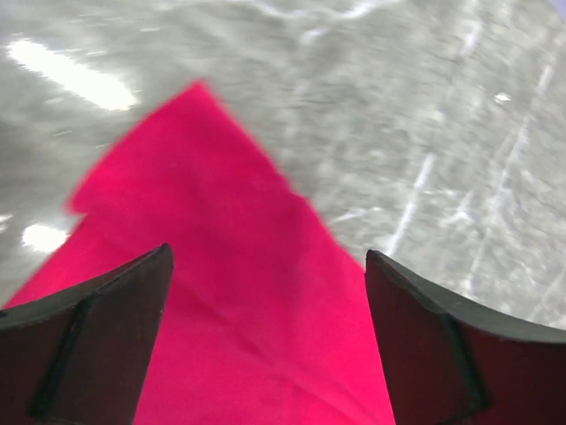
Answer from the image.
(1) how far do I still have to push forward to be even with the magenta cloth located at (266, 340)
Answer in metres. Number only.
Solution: 0.012
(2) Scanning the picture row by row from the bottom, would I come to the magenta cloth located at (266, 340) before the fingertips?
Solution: yes
